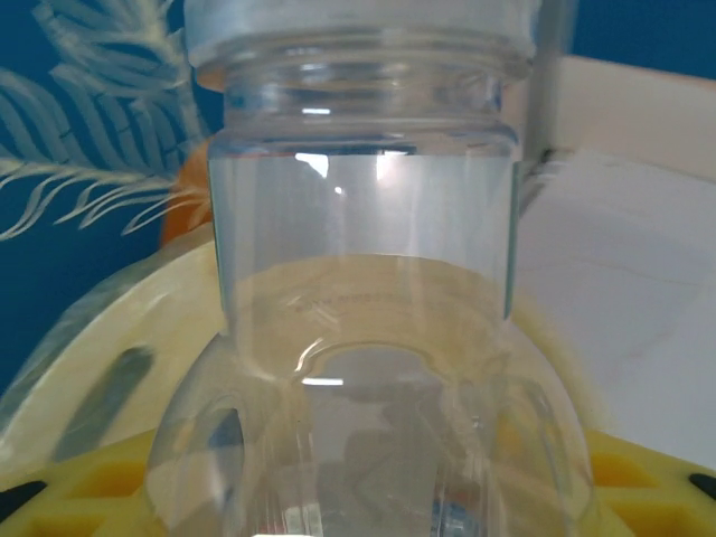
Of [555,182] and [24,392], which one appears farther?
[555,182]

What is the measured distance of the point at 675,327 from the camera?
44.7cm

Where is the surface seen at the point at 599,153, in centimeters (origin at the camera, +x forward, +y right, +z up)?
(60.3, 33.2, 15.8)

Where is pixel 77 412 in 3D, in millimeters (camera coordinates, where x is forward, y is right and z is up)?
(233, -150, -77)

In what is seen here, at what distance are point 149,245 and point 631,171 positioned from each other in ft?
1.916

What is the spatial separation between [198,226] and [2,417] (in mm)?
145

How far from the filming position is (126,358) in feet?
0.816

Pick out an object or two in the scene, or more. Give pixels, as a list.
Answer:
- clear bottle (365, 257)

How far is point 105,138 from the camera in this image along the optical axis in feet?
0.748

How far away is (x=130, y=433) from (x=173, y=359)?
5.0 cm

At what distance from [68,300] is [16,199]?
0.065 meters

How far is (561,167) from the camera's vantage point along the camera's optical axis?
60.6 centimetres

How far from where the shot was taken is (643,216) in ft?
1.739

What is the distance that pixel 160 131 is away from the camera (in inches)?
9.75

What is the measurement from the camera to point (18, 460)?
0.677 feet

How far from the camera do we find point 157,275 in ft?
0.787

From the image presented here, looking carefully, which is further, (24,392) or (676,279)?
(676,279)

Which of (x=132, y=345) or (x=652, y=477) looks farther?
(x=132, y=345)
